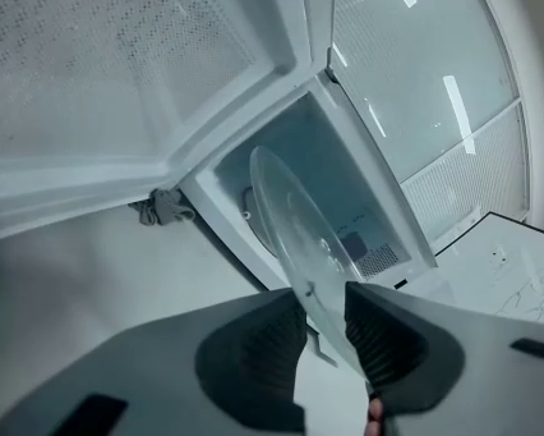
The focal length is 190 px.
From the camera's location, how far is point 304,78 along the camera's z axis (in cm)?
15.8

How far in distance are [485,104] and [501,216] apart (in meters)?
0.728

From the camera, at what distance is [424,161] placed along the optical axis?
795mm

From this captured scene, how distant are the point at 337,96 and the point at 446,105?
1044 mm

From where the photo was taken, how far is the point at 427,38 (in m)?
0.497

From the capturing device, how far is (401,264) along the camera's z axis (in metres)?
0.248

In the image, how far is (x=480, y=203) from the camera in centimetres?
84.3

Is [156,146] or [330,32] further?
[156,146]

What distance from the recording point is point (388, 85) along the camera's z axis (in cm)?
65.4

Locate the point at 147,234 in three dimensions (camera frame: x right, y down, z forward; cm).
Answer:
(-13.2, 1.9, 20.0)

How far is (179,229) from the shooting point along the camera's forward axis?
0.795 feet

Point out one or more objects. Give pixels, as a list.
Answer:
- plate [293, 225]

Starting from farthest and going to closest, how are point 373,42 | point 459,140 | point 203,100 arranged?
point 459,140
point 373,42
point 203,100

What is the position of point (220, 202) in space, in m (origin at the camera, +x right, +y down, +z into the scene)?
(-0.070, -0.020, 0.267)

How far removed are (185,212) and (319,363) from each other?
313 millimetres

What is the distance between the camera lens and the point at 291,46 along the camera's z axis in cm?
10.2

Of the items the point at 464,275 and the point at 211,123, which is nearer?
the point at 211,123

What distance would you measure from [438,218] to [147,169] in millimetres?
1387
